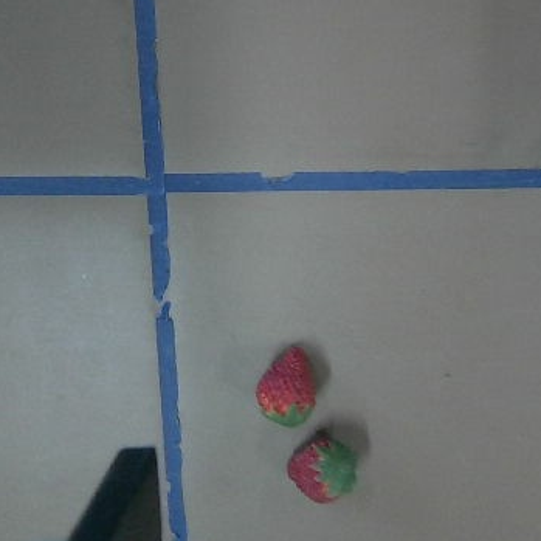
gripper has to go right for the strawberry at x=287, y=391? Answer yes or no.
no
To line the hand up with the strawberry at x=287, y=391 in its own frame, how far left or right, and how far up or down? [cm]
3.0 to the left, 5.9 down
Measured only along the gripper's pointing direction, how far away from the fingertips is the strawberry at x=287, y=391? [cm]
19.7
